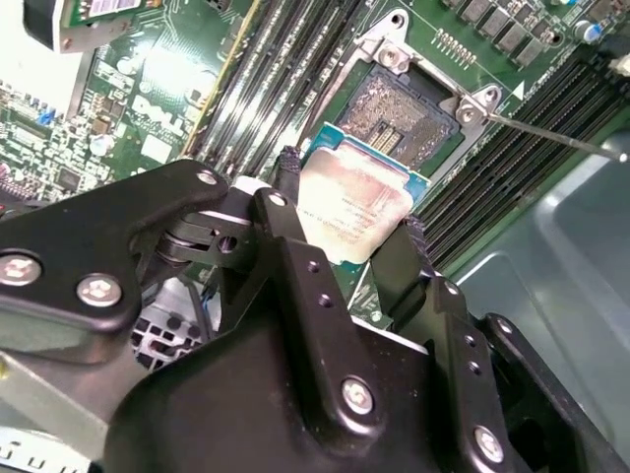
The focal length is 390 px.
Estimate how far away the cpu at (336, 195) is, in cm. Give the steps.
True size ≈ 4.2 cm
Endpoints: (300, 174), (394, 229)
Size in pixels = √((394 − 300)² + (229 − 174)²) = 109 px
Depth = focal length × true size / size in pixels = 390 × 4.2 / 109 = 15.0 cm
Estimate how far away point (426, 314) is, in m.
0.108
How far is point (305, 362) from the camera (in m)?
0.065
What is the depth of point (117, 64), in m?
0.179
